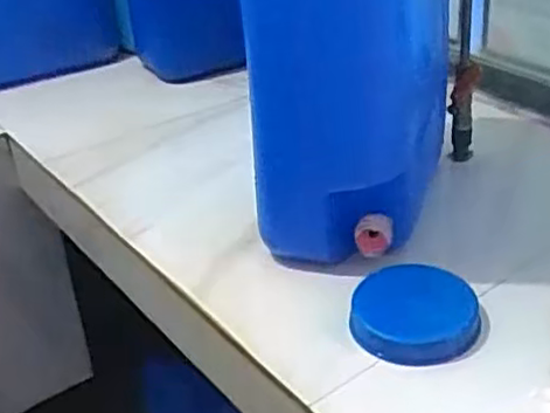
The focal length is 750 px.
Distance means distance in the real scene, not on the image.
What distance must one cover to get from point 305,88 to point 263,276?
0.683ft

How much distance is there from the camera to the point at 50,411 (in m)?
1.453

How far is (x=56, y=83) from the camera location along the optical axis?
1.291m

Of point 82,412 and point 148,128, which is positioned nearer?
point 148,128

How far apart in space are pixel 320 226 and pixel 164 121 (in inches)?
19.11

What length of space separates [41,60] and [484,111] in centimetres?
81.3

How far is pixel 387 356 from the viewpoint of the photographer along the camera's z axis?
68.2 cm

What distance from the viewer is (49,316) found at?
52.18 inches

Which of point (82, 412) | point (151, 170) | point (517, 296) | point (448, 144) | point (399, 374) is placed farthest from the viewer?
point (82, 412)

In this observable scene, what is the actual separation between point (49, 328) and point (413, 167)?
0.817m

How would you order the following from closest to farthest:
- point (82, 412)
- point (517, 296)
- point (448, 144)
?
point (517, 296)
point (448, 144)
point (82, 412)

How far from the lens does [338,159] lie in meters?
0.758

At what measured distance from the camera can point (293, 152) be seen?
0.762 m

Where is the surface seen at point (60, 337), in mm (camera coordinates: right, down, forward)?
(-372, 226, 1363)

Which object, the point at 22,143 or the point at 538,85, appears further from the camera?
the point at 22,143

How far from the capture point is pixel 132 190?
1106mm

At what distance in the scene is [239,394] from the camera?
0.760m

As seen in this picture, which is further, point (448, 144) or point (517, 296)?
point (448, 144)

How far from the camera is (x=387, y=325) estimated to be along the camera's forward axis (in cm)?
68.3

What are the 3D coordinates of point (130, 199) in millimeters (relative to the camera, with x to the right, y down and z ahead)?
(-208, -11, 1107)

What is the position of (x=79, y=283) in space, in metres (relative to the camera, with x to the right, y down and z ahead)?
(-0.322, 0.126, 1.288)

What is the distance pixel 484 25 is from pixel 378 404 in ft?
2.138

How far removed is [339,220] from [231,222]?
0.346 m
